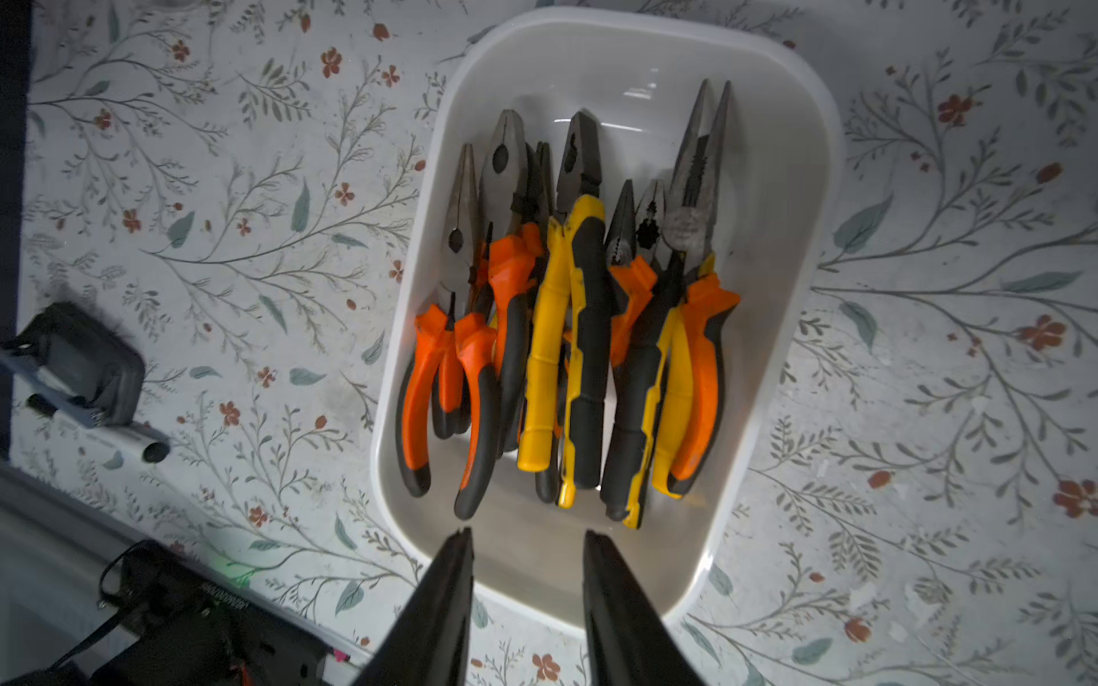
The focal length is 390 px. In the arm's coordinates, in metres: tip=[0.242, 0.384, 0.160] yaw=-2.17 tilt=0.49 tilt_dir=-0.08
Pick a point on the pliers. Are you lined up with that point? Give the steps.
Pliers: at (470, 339)
Where the gripper would land: (575, 461)
Error right in the picture ≈ -0.050 m
Error up in the picture ≈ 0.045 m
Picture right, in the arm's axes = (cos(yaw), sin(yaw)) = (cos(-2.17), sin(-2.17)) = (-0.564, -0.826)
Picture up, in the arm's axes = (-sin(yaw), cos(yaw)) = (0.826, -0.564)
Move = error right × picture right + error up × picture up = -0.050 × (-0.564, -0.826) + 0.045 × (0.826, -0.564) = (0.065, 0.016) m
New position = tip + move = (0.242, 0.384) + (0.065, 0.016) = (0.307, 0.400) m
Length of the move = √(0.065² + 0.016²) = 0.067 m
Lined up (within 0.02 m)? 0.067 ≥ 0.02, so no
